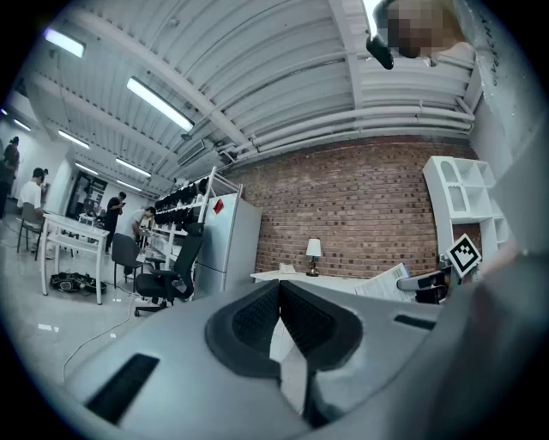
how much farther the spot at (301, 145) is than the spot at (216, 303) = 1.79m
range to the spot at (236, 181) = 2.40m
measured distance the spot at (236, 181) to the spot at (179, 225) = 1.30m
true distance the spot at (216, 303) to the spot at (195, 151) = 2.95m
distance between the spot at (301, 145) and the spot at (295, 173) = 0.50m
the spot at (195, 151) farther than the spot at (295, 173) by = 0.35m
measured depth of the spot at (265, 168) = 2.13m
